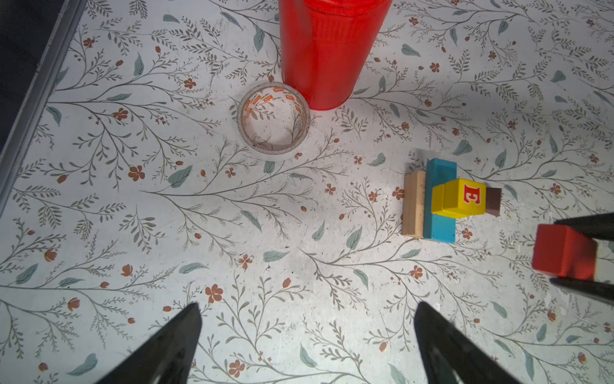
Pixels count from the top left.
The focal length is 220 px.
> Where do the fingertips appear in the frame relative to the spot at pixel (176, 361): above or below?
Above
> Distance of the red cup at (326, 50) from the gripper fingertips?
Approx. 21.0 cm
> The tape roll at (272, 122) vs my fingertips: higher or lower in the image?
Higher
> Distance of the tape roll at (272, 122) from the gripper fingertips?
Approx. 24.4 cm
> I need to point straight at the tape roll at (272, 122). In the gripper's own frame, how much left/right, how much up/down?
Left 4.2 cm, up 3.6 cm
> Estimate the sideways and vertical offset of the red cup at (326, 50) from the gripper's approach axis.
Right 2.2 cm, up 10.9 cm
